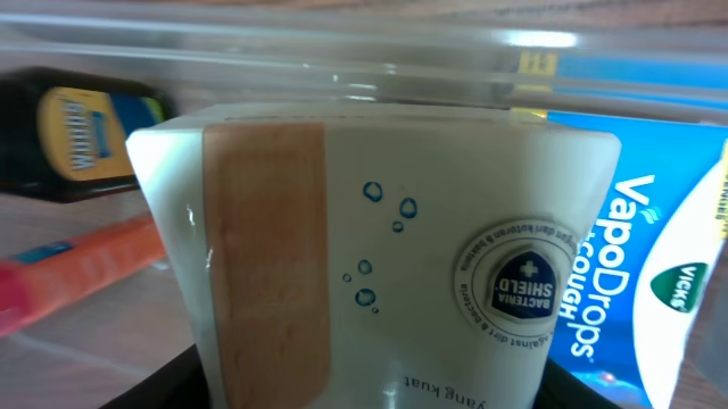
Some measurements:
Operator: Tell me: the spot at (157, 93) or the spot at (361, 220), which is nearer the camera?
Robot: The spot at (361, 220)
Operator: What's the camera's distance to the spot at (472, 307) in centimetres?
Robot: 6.8 cm
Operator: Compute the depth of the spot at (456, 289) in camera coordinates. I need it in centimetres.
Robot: 6.7 cm
